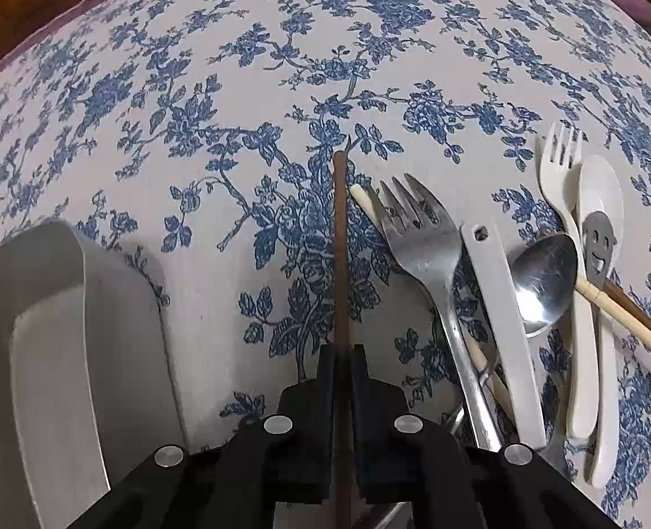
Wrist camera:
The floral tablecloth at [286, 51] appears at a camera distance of 19.8 cm.
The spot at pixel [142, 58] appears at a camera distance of 21.9 cm.
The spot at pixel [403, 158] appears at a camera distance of 16.1 cm.
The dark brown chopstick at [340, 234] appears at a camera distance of 14.9 cm.
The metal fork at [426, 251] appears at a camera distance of 13.3 cm.
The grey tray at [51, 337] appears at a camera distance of 13.9 cm.
